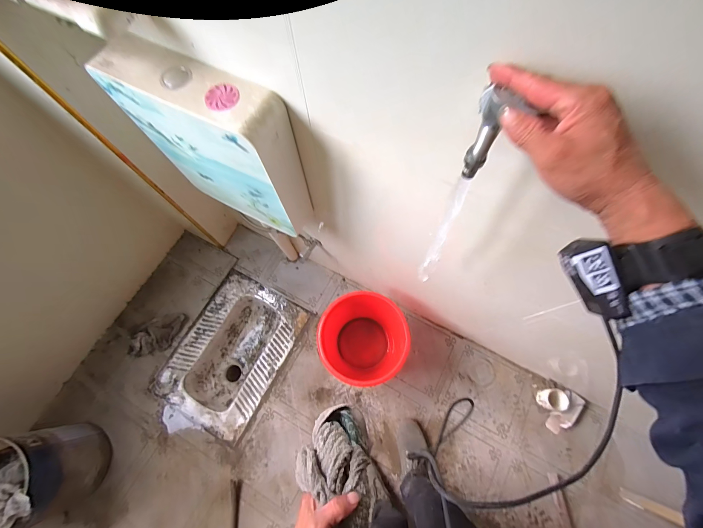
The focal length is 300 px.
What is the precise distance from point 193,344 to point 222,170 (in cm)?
88.2

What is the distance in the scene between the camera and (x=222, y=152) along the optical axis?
1.903ft

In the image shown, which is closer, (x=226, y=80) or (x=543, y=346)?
(x=226, y=80)

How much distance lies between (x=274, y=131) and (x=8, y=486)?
1.235 meters

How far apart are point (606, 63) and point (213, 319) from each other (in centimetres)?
136.6

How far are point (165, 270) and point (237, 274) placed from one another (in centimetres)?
33.6

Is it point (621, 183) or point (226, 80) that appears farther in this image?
point (226, 80)

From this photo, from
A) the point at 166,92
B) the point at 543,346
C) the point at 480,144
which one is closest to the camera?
the point at 480,144

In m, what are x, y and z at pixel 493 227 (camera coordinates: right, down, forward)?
(0.243, -0.061, 0.512)

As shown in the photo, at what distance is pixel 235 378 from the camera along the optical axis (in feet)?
4.382

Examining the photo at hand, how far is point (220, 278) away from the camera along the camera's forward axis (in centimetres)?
134.3

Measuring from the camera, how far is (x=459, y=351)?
1.191 m

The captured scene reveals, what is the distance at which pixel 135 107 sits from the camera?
0.598m

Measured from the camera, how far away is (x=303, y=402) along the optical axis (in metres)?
1.157

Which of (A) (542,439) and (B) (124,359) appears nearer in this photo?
(A) (542,439)

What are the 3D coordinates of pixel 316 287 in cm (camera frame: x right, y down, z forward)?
(-15.1, 10.3, 130.2)

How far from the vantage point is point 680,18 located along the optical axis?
21.7 centimetres

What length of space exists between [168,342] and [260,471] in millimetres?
617

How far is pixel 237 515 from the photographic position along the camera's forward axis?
3.334 ft

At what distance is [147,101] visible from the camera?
542mm

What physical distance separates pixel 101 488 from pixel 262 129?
4.549 ft

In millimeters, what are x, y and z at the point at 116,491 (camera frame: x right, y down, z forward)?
(-819, 795, 1047)

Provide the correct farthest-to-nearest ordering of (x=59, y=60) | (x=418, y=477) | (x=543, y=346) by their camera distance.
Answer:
(x=543, y=346)
(x=418, y=477)
(x=59, y=60)
